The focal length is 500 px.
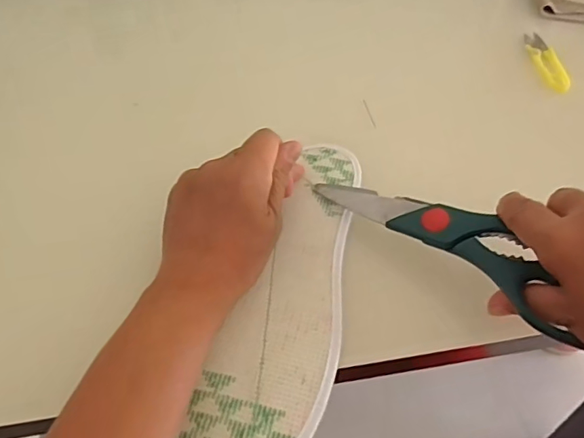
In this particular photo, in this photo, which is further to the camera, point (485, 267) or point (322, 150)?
point (322, 150)

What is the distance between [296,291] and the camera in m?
0.305

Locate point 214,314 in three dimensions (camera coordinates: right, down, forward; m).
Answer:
(-0.039, 0.048, 0.265)

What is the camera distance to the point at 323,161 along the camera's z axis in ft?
1.220

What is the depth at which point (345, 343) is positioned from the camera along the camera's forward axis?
0.952 feet

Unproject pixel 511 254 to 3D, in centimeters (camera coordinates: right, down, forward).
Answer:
(12.3, 1.9, 28.0)

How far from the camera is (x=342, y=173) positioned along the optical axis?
363 millimetres

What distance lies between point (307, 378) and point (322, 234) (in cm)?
9.3

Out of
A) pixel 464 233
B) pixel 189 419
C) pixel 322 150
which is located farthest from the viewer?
pixel 322 150

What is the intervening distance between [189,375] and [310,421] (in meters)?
0.066

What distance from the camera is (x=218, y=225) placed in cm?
27.6

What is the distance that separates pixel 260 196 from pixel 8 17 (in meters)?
0.563

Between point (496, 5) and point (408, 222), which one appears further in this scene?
point (496, 5)

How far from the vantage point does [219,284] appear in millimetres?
268

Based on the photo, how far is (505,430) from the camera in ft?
3.251

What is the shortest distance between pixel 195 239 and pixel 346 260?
0.099 m

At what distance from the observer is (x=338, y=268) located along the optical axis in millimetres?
317

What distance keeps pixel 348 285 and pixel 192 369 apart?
10.7 centimetres

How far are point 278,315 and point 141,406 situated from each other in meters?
0.092

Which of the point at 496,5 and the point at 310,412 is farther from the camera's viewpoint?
the point at 496,5

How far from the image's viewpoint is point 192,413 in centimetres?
26.7

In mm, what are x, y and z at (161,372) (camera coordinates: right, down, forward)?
(-59, 69, 238)

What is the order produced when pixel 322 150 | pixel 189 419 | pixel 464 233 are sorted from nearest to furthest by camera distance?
1. pixel 189 419
2. pixel 464 233
3. pixel 322 150
